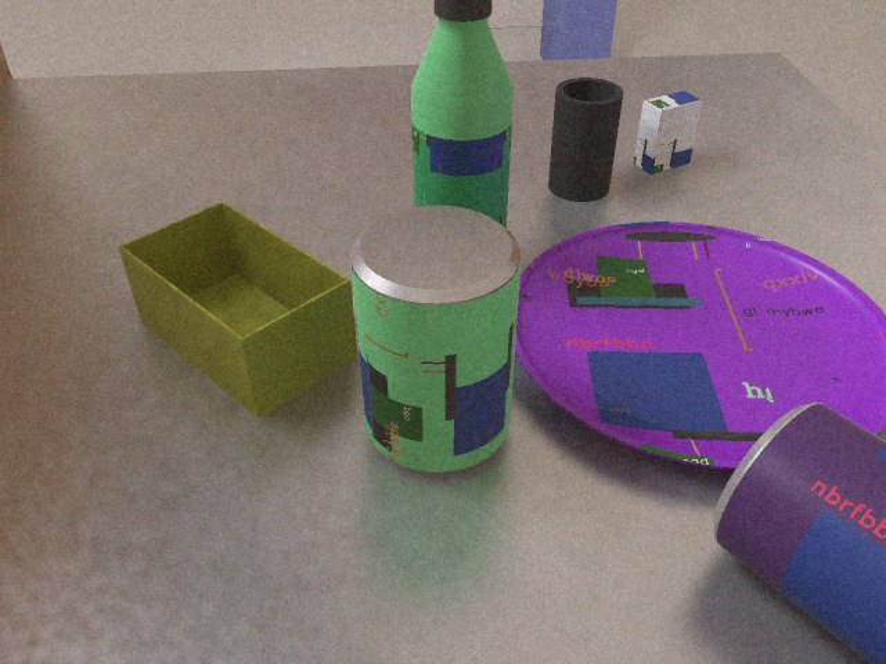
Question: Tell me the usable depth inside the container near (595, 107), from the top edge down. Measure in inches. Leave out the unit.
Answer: 2.9

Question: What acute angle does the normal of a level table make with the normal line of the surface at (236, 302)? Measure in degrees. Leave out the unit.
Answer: 0

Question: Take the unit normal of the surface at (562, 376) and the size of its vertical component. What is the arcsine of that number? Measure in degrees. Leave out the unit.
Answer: 74

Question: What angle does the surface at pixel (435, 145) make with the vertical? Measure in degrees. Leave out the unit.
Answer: 0

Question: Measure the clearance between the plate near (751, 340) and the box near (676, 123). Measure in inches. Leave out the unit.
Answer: 3.6

